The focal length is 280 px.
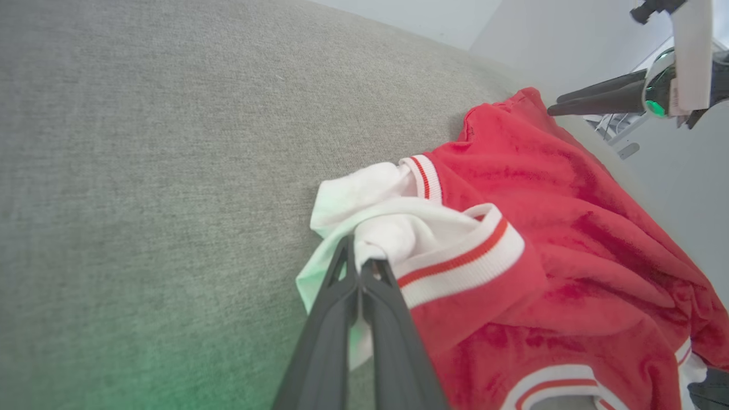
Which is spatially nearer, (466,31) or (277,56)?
(277,56)

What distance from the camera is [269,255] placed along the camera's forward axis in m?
0.111

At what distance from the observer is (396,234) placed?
0.326 feet

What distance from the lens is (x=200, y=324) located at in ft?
0.296

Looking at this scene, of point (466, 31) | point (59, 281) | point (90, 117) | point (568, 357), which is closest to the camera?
point (59, 281)

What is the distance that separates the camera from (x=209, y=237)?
104 mm

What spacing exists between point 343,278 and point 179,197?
74 millimetres

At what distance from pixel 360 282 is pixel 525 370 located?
0.357 ft

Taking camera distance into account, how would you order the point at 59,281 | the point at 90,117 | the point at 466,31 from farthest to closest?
the point at 466,31 → the point at 90,117 → the point at 59,281

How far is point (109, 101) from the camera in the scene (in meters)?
0.114

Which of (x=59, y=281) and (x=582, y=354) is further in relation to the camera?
(x=582, y=354)

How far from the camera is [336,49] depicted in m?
0.218

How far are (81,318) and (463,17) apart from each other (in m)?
0.742

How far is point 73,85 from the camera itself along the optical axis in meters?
0.111

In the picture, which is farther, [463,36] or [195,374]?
[463,36]

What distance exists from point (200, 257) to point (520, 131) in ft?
0.788

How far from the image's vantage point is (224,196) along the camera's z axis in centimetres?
11.4

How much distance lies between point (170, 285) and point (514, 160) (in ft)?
0.723

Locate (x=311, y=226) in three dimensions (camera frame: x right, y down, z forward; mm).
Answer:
(-23, 4, 123)

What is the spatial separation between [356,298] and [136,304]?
7.0 centimetres

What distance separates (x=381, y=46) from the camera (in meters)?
0.262

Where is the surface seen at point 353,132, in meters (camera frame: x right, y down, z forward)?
(-0.007, -0.051, 0.168)

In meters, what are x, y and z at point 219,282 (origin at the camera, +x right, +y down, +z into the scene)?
(-0.052, 0.023, 0.098)
